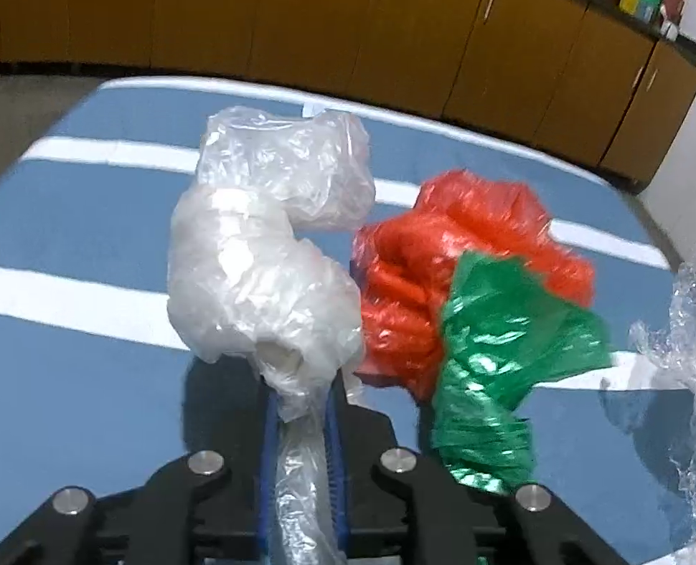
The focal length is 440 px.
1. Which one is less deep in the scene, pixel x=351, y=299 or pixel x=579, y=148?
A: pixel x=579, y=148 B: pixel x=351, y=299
B
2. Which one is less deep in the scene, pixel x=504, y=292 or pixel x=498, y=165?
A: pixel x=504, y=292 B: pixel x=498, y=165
A
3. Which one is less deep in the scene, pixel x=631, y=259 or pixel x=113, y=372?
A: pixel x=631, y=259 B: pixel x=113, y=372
B
